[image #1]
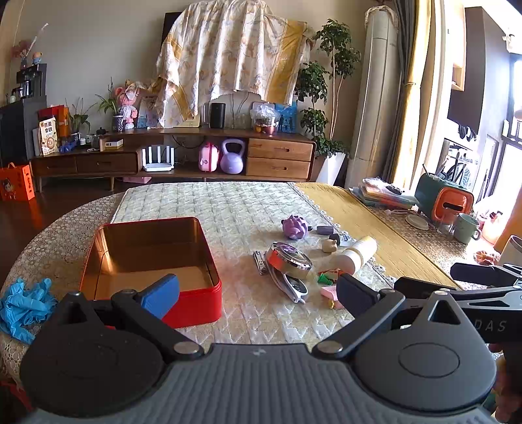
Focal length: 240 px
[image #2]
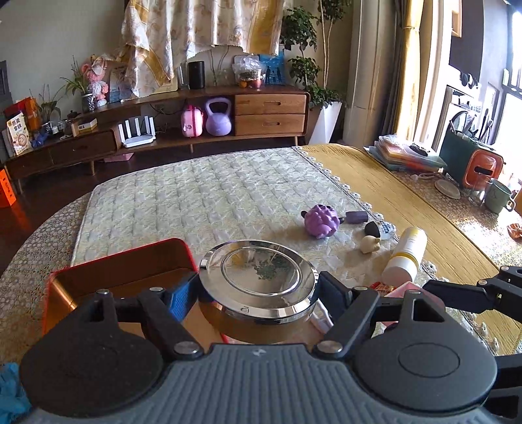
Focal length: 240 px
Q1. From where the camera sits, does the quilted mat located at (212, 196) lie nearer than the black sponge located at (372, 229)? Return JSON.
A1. {"value": false}

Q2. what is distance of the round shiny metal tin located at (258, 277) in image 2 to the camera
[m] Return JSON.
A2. {"value_m": 0.13}

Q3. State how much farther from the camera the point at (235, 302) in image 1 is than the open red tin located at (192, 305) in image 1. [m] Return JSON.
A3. {"value_m": 0.07}

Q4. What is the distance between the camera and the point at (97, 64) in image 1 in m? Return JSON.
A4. {"value_m": 1.46}

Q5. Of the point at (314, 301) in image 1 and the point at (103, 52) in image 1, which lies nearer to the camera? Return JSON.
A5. {"value": "point at (314, 301) in image 1"}

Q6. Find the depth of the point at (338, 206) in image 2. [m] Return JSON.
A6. {"value_m": 0.43}

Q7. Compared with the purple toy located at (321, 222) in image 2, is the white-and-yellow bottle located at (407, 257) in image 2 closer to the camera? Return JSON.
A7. {"value": true}

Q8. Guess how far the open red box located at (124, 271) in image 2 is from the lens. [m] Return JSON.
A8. {"value_m": 0.26}

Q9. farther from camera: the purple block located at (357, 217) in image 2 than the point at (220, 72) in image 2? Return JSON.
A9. {"value": false}

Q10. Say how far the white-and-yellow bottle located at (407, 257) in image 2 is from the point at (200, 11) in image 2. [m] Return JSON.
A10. {"value_m": 1.81}

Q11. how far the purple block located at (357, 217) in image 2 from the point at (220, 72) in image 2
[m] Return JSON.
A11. {"value_m": 1.70}

